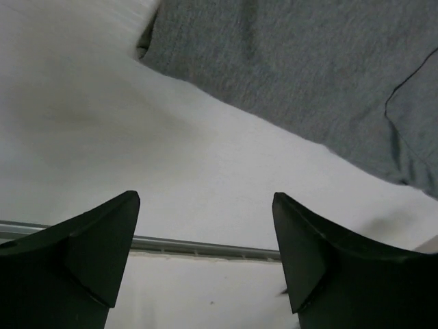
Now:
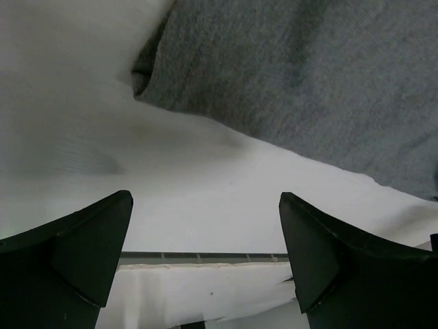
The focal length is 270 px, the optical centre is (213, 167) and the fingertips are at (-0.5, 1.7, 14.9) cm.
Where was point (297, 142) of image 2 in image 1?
[260, 106]
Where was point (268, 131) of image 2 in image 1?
[237, 96]
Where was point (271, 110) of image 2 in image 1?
[237, 79]
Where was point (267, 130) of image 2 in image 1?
[236, 96]
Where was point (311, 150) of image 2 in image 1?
[273, 115]
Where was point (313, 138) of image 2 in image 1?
[272, 102]
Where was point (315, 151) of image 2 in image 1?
[276, 116]
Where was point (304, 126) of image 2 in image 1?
[263, 91]
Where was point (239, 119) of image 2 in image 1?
[214, 87]
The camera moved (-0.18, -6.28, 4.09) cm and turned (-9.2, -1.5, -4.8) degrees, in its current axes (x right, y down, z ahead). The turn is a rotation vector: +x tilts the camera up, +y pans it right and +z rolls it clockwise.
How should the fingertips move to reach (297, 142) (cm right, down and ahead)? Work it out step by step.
In image 1: (260, 106)
Lens distortion: small
Without the rotation = (260, 106) rotated by (9.2, 1.5, 4.8) degrees = (277, 63)
Disparity in y = 63 − 142 = -79 px
Pixels from centre = 63 − 167 = -104 px
Depth = (focal length × move down − pixels from centre × move ahead) / disparity = (270 × (-6.28) − (-104) × 4.09) / (-79) = (-1695.6 − (-425.36)) / (-79) = -1270.24 / (-79) = 16.1 cm
Right of the camera = (x − centre x) × depth / focal length = (297 − 213) × 16.1 / 270 = 5.0 cm
Down from the camera = (y − centre y) × depth / focal length = (142 − 167) × 16.1 / 270 = -1.5 cm
Offset = (right, down, depth) − fingertips = (5.0, -1.5, 16.1) − (-0.5, 1.7, 14.9) = (5.5, -3.2, 1.2) cm
Would closing now pinch that exact spot? no
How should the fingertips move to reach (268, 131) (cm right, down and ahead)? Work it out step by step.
In image 1: (237, 96)
Lens distortion: small
Without the rotation = (237, 96) rotated by (9.2, 1.5, 4.8) degrees = (254, 50)
Disparity in y = 50 − 131 = -81 px
Pixels from centre = 50 − 167 = -117 px
Depth = (focal length × move down − pixels from centre × move ahead) / disparity = (270 × (-6.28) − (-117) × 4.09) / (-81) = (-1695.6 − (-478.53)) / (-81) = -1217.07 / (-81) = 15.0 cm
Right of the camera = (x − centre x) × depth / focal length = (268 − 213) × 15.0 / 270 = 3.1 cm
Down from the camera = (y − centre y) × depth / focal length = (131 − 167) × 15.0 / 270 = -2.0 cm
Offset = (right, down, depth) − fingertips = (3.1, -2.0, 15.0) − (-0.5, 1.7, 14.9) = (3.6, -3.7, 0.1) cm
Would closing now pinch that exact spot? no
